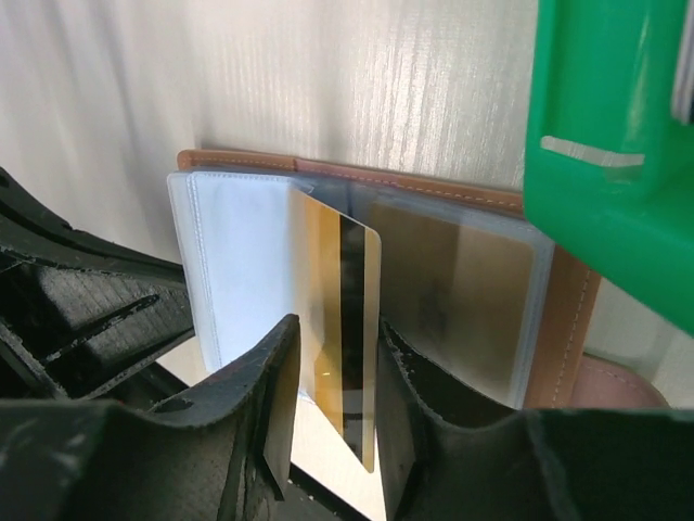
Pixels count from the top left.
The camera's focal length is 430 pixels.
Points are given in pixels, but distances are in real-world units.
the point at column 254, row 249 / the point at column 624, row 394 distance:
126 mm
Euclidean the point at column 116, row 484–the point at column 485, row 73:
112 mm
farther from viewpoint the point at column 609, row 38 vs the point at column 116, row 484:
The point at column 609, row 38
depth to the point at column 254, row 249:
161 mm
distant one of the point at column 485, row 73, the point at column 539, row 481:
The point at column 485, row 73
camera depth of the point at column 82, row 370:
181 mm
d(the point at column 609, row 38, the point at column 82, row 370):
209 mm
